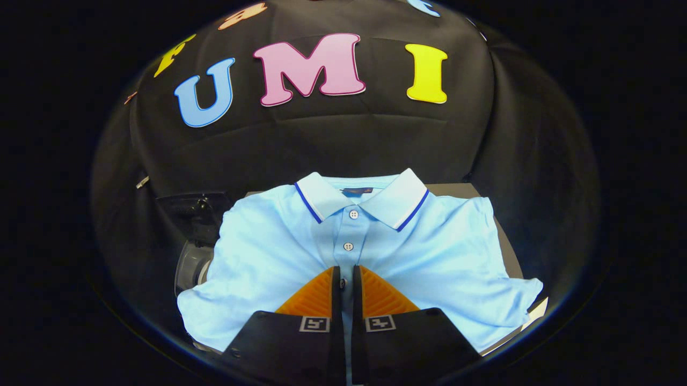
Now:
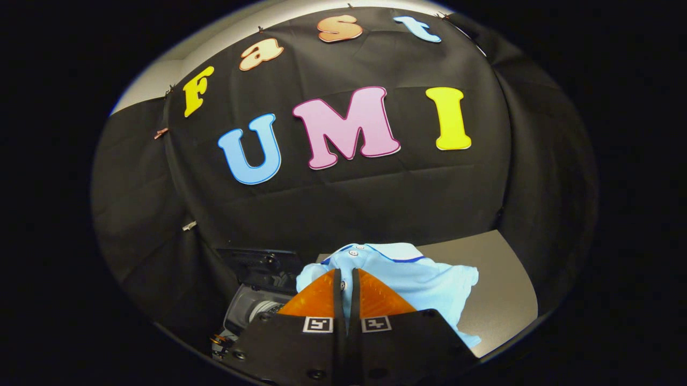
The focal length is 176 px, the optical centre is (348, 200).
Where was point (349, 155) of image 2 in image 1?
[305, 92]
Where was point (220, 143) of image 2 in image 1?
[176, 92]
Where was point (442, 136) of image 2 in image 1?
[415, 86]
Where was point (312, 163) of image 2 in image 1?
[264, 100]
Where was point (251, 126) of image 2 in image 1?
[209, 71]
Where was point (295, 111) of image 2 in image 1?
[256, 53]
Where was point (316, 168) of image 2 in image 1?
[268, 104]
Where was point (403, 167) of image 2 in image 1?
[367, 109]
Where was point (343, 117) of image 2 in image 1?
[306, 56]
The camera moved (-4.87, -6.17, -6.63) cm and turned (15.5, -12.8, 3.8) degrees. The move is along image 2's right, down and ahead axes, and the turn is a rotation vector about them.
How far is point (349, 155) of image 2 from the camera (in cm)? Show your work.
In image 1: (305, 92)
Lens distortion: too large to triangulate
Estimated depth ≈ 64.5 cm
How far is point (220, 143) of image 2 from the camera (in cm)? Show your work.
In image 1: (176, 92)
Lens distortion: too large to triangulate
Estimated depth ≈ 63.2 cm
